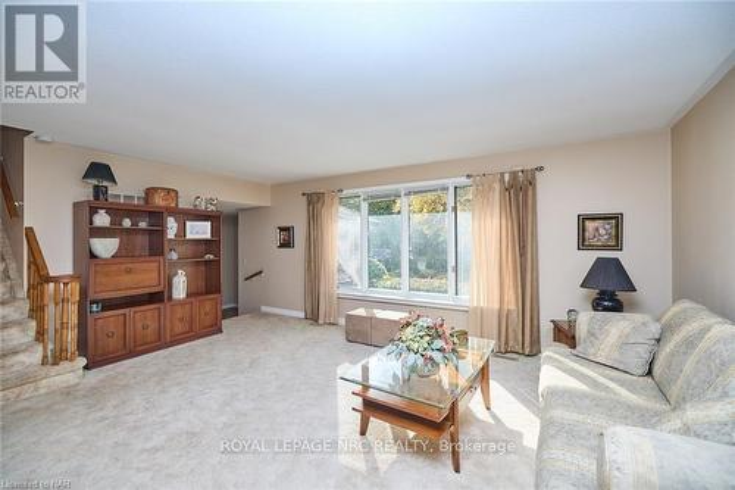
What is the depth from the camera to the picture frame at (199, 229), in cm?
457.8
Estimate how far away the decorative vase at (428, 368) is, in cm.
216.8
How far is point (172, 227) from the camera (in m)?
4.246
